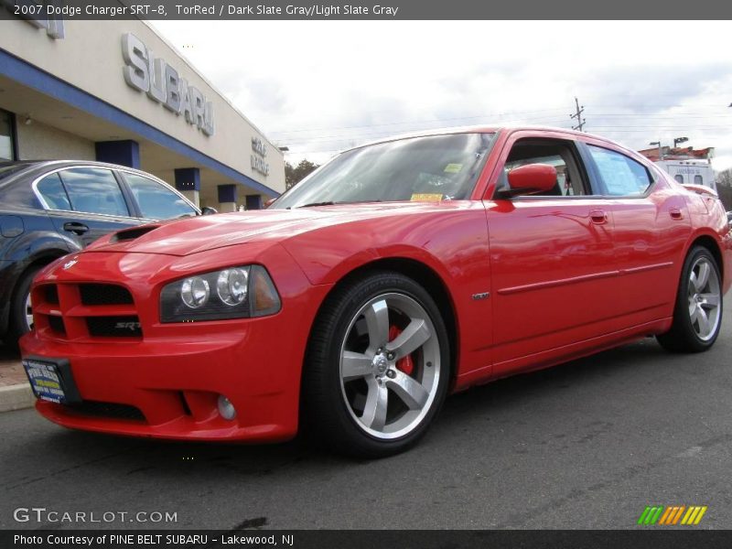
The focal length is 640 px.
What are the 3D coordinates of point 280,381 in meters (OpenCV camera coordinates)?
(-0.32, 0.40, 2.38)

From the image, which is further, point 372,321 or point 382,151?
point 382,151

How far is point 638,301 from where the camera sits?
4.11m

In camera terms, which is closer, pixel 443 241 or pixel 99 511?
pixel 99 511

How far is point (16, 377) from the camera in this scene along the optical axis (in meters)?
4.02

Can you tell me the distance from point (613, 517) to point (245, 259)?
1.57 meters

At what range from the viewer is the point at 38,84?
10.3 m

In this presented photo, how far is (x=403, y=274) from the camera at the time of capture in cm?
288

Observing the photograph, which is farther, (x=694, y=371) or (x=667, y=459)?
(x=694, y=371)

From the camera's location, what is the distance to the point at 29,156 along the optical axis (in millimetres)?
12297

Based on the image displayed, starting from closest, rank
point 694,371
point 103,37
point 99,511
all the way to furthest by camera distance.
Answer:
point 99,511
point 694,371
point 103,37

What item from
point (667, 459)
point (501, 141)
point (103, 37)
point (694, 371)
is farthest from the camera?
point (103, 37)

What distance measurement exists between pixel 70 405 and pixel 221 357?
875 millimetres

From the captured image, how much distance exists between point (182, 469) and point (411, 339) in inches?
43.3

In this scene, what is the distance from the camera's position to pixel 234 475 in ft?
8.38

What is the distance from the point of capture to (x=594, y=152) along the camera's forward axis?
14.1ft

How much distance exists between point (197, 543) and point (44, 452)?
1279mm

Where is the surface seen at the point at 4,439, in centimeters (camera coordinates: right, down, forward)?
(-175, 80, 311)

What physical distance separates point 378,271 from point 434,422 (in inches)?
33.9

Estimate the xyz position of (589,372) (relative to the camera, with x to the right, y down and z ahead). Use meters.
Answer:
(1.50, 0.66, 4.30)

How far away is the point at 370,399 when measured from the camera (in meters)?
2.71

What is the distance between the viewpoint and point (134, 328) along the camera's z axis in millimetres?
2492

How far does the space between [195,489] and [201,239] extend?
39.3 inches
